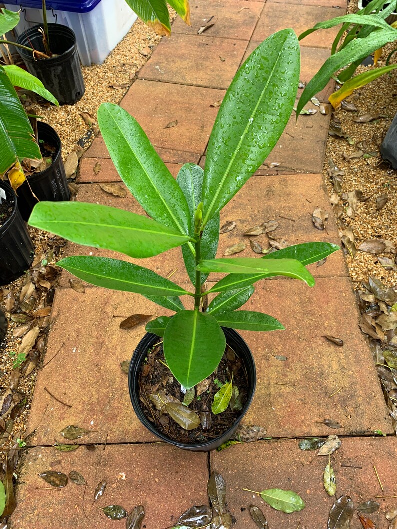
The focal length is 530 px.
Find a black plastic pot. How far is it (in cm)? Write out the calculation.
Position in the image: (150, 426)
Opposite edges: (130, 392), (255, 382)
Span in the image = √((255 − 130)² + (392 − 382)²) = 125 px
True span ≈ 23.2 cm
Depth = focal length × true span ÷ span in the image = 530 × 23.2 ÷ 125 = 98.4 cm
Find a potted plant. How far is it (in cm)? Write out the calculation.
Position in the image: (197, 239)
Opposite edges: (165, 438), (267, 38)
Span in the image = √((267 − 165)² + (438 − 38)²) = 413 px
True span ≈ 58.0 cm
Depth = focal length × true span ÷ span in the image = 530 × 58.0 ÷ 413 = 74.4 cm
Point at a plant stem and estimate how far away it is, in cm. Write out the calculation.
Position in the image: (198, 272)
Opposite edges: (197, 310), (198, 233)
Span in the image = √((198 − 197)² + (310 − 233)²) = 77 px
True span ≈ 11.6 cm
Depth = focal length × true span ÷ span in the image = 530 × 11.6 ÷ 77 = 79.8 cm
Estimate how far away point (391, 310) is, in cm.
124.4
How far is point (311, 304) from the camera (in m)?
1.242
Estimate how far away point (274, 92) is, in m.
0.715
